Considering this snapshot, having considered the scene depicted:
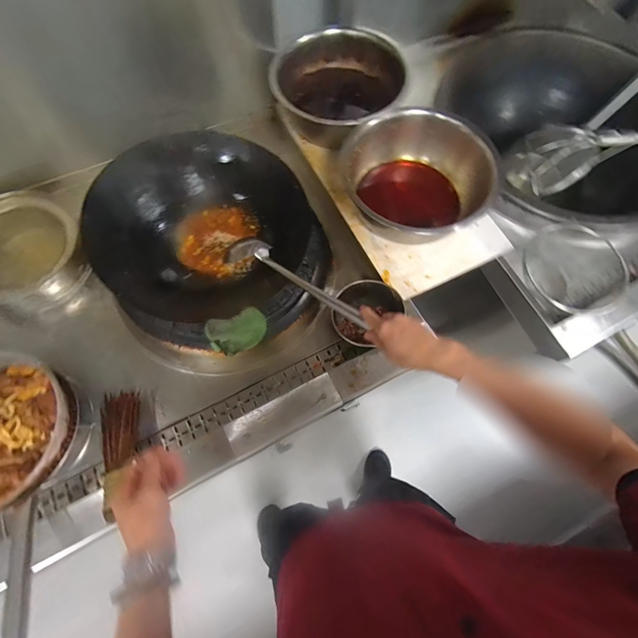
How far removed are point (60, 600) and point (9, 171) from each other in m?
1.679

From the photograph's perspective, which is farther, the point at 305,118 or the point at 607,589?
the point at 305,118

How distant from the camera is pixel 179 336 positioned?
0.735m

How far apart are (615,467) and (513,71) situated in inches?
67.14

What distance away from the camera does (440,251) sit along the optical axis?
0.867 meters

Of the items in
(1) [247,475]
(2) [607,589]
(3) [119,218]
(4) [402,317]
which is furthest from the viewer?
(1) [247,475]

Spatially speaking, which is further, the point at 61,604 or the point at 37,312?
the point at 61,604

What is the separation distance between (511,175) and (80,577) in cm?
246.9

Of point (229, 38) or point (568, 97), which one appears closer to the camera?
point (229, 38)

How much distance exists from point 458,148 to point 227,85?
0.760 metres

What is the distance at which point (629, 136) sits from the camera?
3.733 feet

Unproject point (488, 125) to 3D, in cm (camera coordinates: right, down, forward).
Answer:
(72.5, -83.1, 145.5)

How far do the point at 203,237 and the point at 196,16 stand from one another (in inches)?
28.49

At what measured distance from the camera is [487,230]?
0.892 metres

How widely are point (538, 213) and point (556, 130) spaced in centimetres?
56.0

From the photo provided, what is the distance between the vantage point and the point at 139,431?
72.8 centimetres

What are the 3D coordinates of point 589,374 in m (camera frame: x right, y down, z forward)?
(1.442, 0.293, 1.806)

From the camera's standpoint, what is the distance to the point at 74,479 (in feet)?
2.371

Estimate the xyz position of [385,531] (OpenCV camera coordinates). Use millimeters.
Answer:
(91, 293, 468)

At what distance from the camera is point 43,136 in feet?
3.460

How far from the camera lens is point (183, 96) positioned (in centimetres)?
112.3

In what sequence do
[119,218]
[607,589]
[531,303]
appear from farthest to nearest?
[531,303], [119,218], [607,589]

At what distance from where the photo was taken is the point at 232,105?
1115mm
